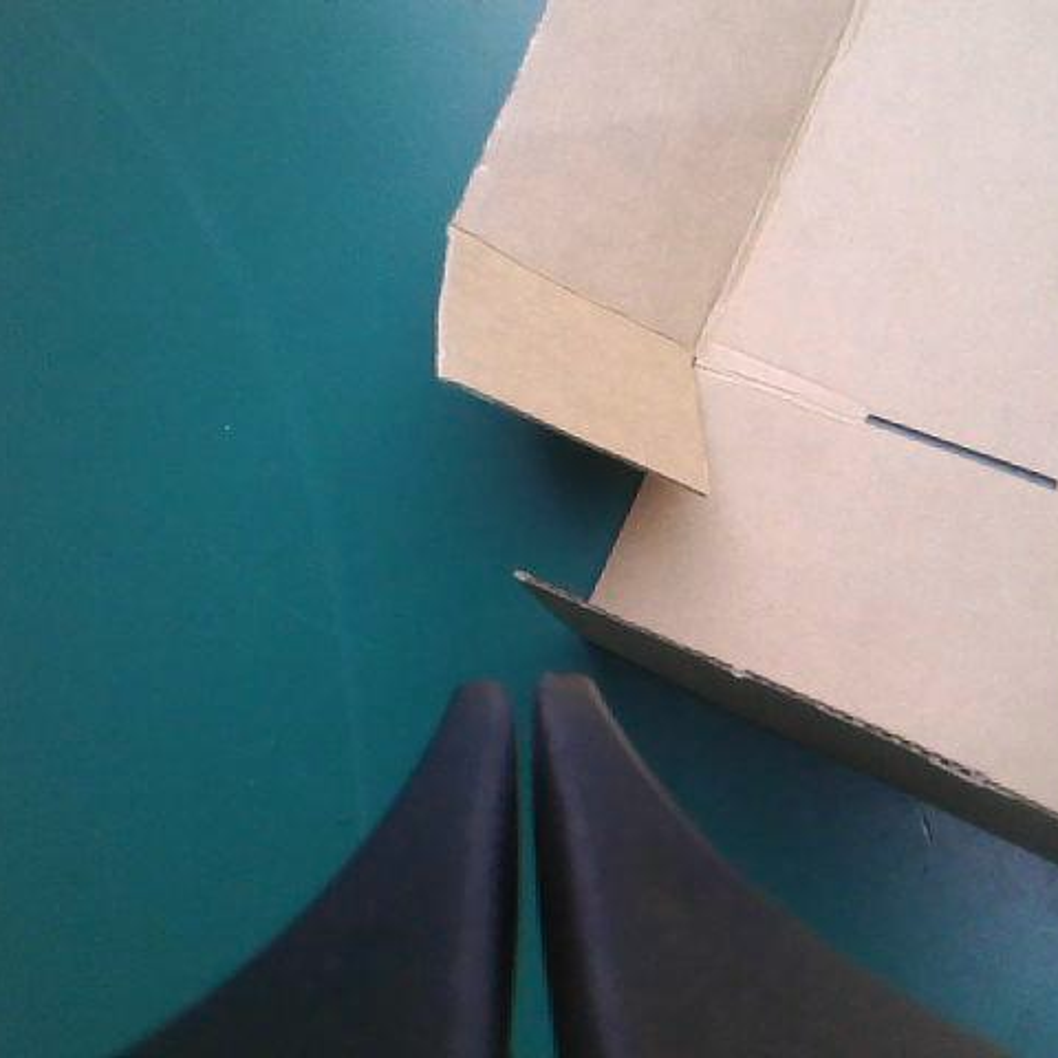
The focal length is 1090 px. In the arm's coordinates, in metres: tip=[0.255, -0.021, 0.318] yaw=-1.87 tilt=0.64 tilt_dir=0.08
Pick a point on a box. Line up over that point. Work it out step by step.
Box: pixel (867, 270)
Where the gripper would land: (719, 732)
Gap right in the image ≈ 0.059 m
Gap up in the image ≈ 0.150 m
Image right, in the arm's axes = (cos(yaw), sin(yaw)) = (cos(-1.87), sin(-1.87)) = (-0.295, -0.956)
Image up, in the arm's axes = (-sin(yaw), cos(yaw)) = (0.956, -0.295)
Move = gap right × image right + gap up × image up = 0.059 × (-0.295, -0.956) + 0.150 × (0.956, -0.295) = (0.126, -0.101) m
Target = tip + move = (0.255, -0.021) + (0.126, -0.101) = (0.381, -0.122) m
Distance to move = √(0.126² + (-0.101)²) = 0.161 m
Already lined up (within 0.02 m)? 0.161 ≥ 0.02, so no
